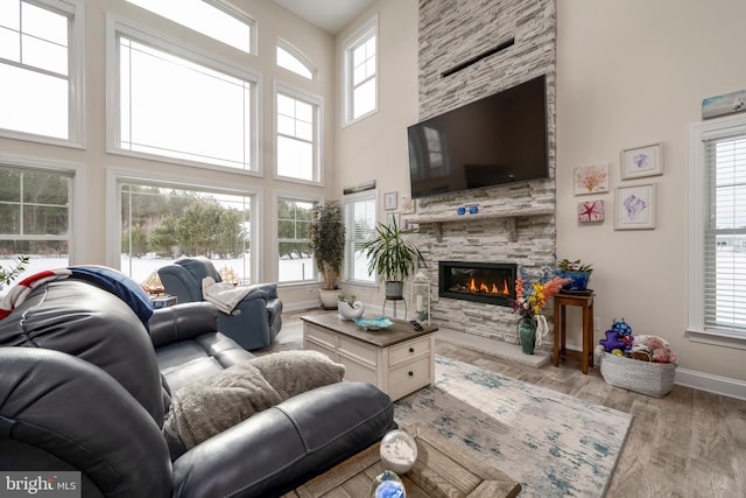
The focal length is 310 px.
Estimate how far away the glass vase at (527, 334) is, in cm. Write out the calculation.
Opposite edges: (527, 318), (527, 354)
True size ~ 36.7 cm
Size in pixels = 354 - 318 = 36 px
Distance = focal length * true size / size in pixels = 310 * 36.7 / 36 = 316.0 cm
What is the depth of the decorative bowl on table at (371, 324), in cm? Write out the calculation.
Opposite edges: (356, 324), (392, 322)
True size ~ 27.8 cm
Size in pixels = sqrt((392 - 356)**2 + (324 - 322)**2) = 36 px
Distance = focal length * true size / size in pixels = 310 * 27.8 / 36 = 239.4 cm
